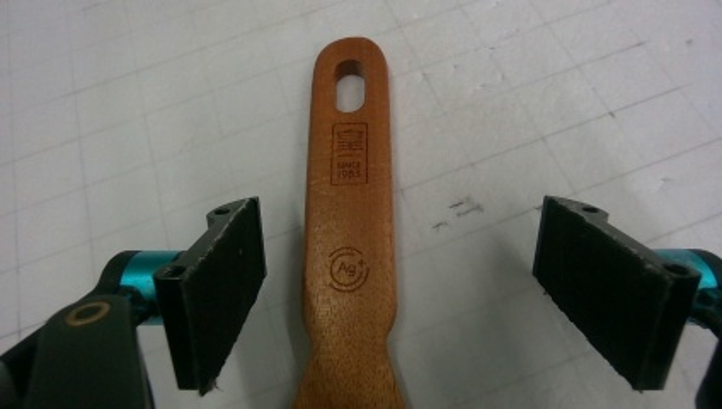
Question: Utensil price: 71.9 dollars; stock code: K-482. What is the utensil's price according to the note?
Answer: The utensil's price is 71.9 dollars.

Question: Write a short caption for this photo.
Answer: Wooden handle between two black gripper jaws

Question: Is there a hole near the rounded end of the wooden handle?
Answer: Yes, there is an elongated hole near the rounded end.

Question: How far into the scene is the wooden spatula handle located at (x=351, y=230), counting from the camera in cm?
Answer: 9.9 cm.

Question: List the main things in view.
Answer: Wooden utensil handle, black gripper jaws, white surface with grid lines

